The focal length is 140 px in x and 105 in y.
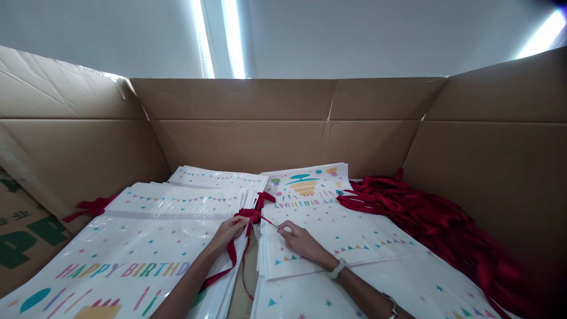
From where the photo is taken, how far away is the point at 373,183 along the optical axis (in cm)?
59.6

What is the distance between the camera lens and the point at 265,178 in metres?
0.602

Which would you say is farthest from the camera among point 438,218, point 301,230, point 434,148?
point 434,148

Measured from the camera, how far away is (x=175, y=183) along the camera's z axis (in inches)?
22.91

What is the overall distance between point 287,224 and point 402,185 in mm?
541

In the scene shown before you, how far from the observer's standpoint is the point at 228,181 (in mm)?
600

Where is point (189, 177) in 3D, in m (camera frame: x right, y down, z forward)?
(-0.404, 0.097, 0.603)

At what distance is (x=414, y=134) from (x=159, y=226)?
39.71 inches

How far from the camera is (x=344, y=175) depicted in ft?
2.159

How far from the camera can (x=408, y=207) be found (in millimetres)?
470

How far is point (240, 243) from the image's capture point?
0.387 metres

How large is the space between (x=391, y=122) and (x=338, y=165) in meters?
0.300

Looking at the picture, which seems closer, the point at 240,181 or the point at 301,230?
the point at 301,230

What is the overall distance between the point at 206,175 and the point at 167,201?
0.584 ft

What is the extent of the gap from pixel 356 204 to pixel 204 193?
0.586m

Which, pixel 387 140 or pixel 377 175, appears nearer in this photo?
pixel 387 140

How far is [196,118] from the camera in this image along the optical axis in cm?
55.3

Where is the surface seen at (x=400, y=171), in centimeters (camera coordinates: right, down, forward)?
(54.0, 6.8, 63.4)

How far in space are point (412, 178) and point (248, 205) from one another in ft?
2.303

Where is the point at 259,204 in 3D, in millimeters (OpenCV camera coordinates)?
(-84, 218, 522)

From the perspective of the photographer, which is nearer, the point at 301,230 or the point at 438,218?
the point at 301,230

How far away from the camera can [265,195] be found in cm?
56.8

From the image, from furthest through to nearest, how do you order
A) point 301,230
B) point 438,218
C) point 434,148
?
point 434,148
point 438,218
point 301,230
